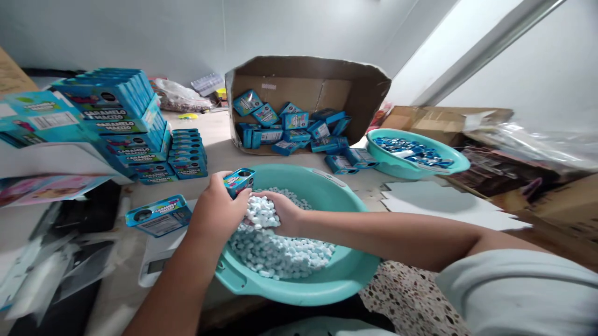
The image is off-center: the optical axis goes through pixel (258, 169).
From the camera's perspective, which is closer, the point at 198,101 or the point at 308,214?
the point at 308,214

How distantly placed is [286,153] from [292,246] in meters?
0.38

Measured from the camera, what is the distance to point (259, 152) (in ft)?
1.90

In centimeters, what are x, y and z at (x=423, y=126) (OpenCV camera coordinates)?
(115.3, -39.6, 104.2)

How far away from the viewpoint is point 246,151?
0.52 m

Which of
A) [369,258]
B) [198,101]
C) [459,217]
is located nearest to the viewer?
[369,258]

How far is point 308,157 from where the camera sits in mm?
579

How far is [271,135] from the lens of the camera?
1.890ft

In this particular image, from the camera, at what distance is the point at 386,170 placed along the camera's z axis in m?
0.55

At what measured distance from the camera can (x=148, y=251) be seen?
269mm

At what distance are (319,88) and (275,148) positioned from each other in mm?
354

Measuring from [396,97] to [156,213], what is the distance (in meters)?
2.04

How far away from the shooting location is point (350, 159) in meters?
0.53

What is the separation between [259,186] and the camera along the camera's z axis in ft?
1.43

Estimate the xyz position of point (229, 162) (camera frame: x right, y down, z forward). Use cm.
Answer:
(-10.2, -2.8, 52.9)

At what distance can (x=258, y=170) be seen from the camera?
0.41m

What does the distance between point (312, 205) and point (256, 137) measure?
1.123 ft

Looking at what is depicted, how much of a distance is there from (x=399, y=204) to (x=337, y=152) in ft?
0.98

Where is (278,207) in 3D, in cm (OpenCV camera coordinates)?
(3.5, 8.9, 25.6)

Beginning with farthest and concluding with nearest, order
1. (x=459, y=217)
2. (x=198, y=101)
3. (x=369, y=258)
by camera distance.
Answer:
1. (x=198, y=101)
2. (x=459, y=217)
3. (x=369, y=258)

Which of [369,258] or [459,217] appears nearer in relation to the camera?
[369,258]

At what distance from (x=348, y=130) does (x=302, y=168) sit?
44.3 centimetres
